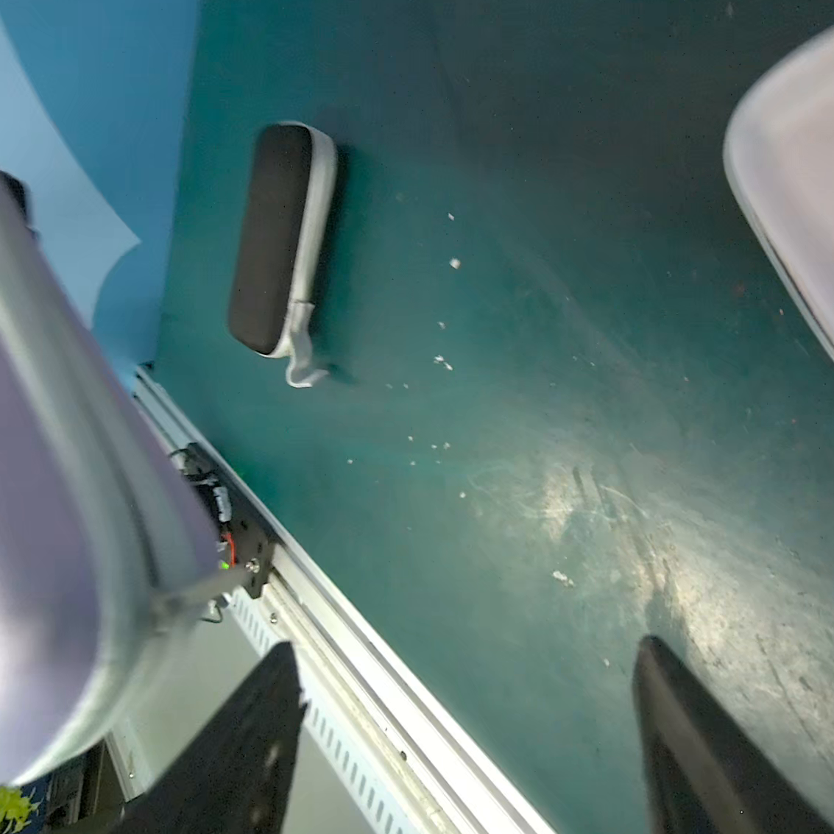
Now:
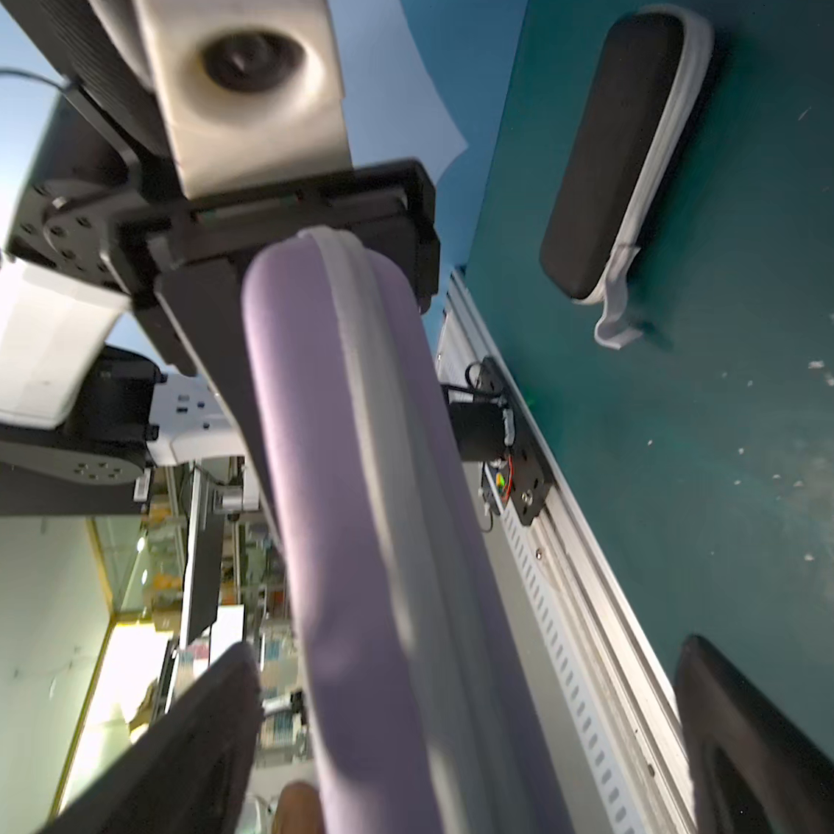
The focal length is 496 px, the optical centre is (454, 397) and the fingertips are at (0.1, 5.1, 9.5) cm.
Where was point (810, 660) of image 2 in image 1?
[478, 569]
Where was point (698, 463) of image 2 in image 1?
[385, 461]
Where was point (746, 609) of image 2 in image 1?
[437, 558]
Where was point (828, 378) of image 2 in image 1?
[447, 366]
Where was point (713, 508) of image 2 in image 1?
[401, 491]
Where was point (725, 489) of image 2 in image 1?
[406, 472]
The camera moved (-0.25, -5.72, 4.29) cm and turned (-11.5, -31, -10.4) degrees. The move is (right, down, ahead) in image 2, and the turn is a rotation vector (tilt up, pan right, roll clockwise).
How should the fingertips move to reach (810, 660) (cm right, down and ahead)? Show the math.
Match in image 1: (478, 569)
Lens distortion: small
Without the rotation = (478, 569) rotated by (11.5, 31, 10.4) degrees = (745, 510)
Disparity in y = 510 - 660 = -150 px
Pixels from centre = 510 - 397 = 113 px
Depth = (focal length * move down - pixels from centre * move ahead) / disparity = (496 * (-5.72) - 113 * 4.29) / (-150) = (-2837.12 - 484.77) / (-150) = -3321.89 / (-150) = 22.1 cm
Right of the camera ~ 15.9 cm
Down from the camera ~ 11.0 cm
From the fingertips = (right, down, depth) - fingertips = (15.9, 11.0, 22.1) - (0.1, 5.1, 9.5) = (15.8, 5.9, 12.6) cm
Is that point where the fingertips would close? no
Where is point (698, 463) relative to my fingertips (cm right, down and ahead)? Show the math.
Match in image 1: (385, 461)
Lens distortion: small
Without the rotation = (385, 461) rotated by (11.5, 31, 10.4) degrees = (662, 372)
Disparity in y = 372 - 463 = -91 px
Pixels from centre = 372 - 397 = -25 px
Depth = (focal length * move down - pixels from centre * move ahead) / disparity = (496 * (-5.72) - (-25) * 4.29) / (-91) = (-2837.12 - (-107.25)) / (-91) = -2729.87 / (-91) = 30.0 cm
Right of the camera ~ 14.8 cm
Down from the camera ~ 3.8 cm
From the fingertips = (right, down, depth) - fingertips = (14.8, 3.8, 30.0) - (0.1, 5.1, 9.5) = (14.7, -1.3, 20.5) cm
Is that point where the fingertips would close? no
